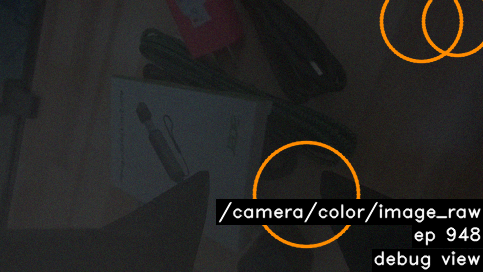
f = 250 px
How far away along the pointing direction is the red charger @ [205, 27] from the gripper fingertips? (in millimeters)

Roughly 62 mm.

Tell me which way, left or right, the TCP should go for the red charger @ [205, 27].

Left.

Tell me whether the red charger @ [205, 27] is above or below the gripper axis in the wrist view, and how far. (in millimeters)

Up 66 mm.

